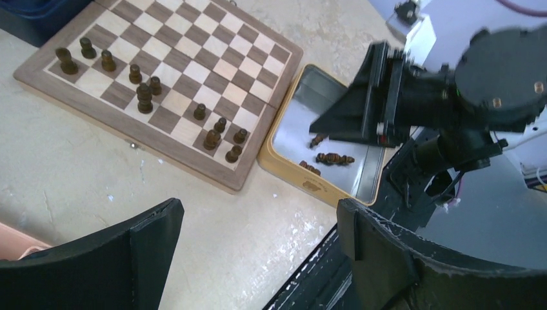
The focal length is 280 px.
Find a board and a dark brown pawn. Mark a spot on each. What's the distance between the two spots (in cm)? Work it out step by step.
Board: at (222, 61), depth ≈ 41.7 cm
Dark brown pawn: at (69, 67), depth ≈ 31.9 cm
Difference across the image ≈ 16.5 cm
Depth difference = 41.7 - 31.9 = 9.8 cm
Total distance = sqrt(difference across the image^2 + depth difference^2) = sqrt(16.5^2 + 9.8^2) = 19.2 cm
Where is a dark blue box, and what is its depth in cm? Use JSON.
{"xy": [33, 19], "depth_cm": 30.5}
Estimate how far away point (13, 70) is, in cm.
32.7
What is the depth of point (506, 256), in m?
0.554
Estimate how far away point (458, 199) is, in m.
0.543
